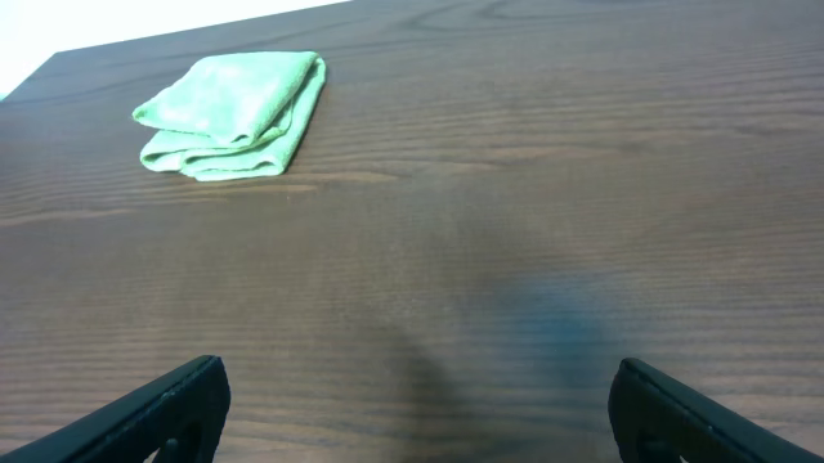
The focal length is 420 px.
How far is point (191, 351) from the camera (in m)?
0.24
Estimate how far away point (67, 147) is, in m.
0.41
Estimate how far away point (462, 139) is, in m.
0.33
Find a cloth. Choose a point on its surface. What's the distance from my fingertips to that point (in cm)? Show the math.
Where the fingertips would meet: pixel (411, 379), depth ≈ 9.5 cm
Cloth: pixel (229, 115), depth ≈ 34.0 cm
Ahead = object depth − fingertip depth = 34.0 − 9.5 = 24.5 cm
Right of the fingertips ≈ -15.1 cm
Down from the fingertips ≈ -12.9 cm
Total distance = √(ahead² + right² + down²) = √(24.5² + (-15.1)² + (-12.9)²) = 31.5 cm
